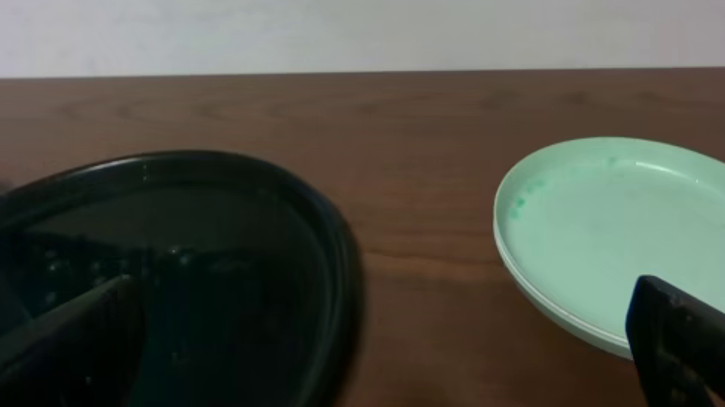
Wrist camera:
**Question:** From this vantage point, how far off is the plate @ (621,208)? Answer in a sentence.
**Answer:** The camera's distance to the plate @ (621,208) comes out to 347 mm.

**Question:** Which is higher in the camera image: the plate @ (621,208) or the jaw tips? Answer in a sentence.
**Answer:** In the camera image, the plate @ (621,208) appears higher than the jaw tips.

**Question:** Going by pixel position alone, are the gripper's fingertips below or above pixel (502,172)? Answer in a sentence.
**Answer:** The gripper's fingertips appear below pixel (502,172) in the image.

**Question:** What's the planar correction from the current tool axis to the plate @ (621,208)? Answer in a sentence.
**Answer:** The sideways and vertical offset from the gripper's axis to the plate @ (621,208) is 172 mm to the right and 118 mm down.

